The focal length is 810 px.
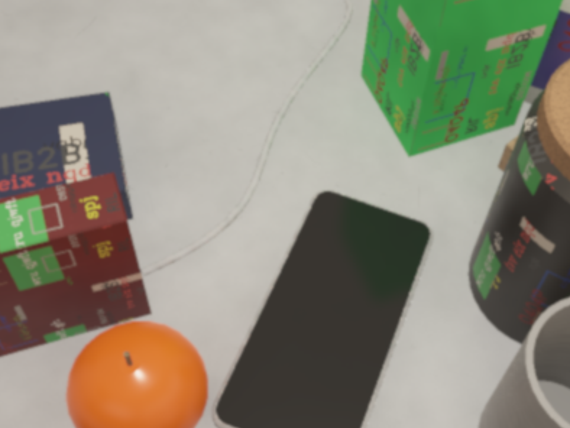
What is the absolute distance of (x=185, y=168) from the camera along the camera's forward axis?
0.477 metres

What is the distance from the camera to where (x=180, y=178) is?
473 millimetres

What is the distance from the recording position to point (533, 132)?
1.092 ft

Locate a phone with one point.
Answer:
[324, 333]

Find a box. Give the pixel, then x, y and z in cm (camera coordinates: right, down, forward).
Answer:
(29, 149), at (-13.4, -3.4, 44.7)

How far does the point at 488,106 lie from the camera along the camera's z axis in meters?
0.471

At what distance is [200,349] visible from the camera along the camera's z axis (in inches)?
16.29

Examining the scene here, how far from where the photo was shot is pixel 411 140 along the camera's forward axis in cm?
47.2

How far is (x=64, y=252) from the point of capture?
0.356m
